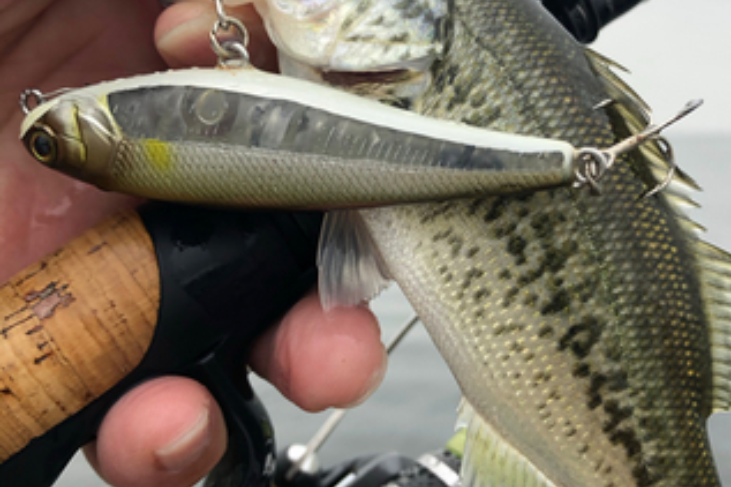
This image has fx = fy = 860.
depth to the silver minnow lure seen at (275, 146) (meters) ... 0.13
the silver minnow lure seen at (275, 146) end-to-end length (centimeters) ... 9
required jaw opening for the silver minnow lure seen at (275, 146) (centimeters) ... 2
